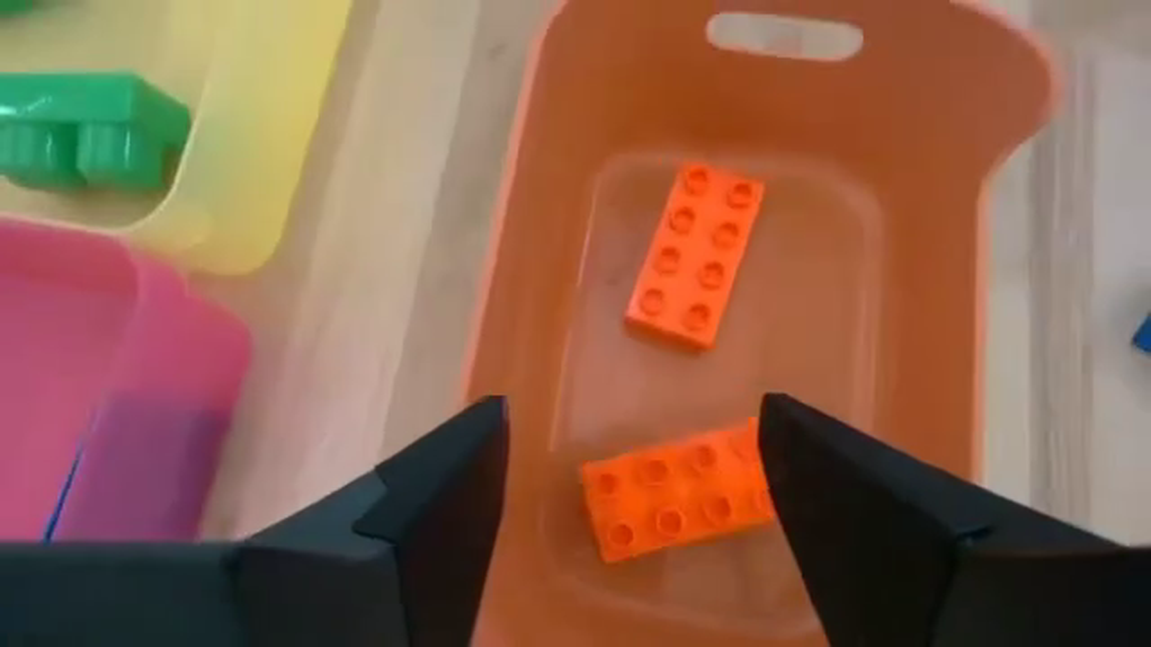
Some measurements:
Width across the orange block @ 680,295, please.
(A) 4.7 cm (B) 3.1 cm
(B) 3.1 cm

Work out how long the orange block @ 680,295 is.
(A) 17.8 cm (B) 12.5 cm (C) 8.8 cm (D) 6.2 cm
(D) 6.2 cm

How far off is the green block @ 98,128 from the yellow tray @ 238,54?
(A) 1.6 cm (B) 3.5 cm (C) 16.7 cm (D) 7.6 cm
(D) 7.6 cm

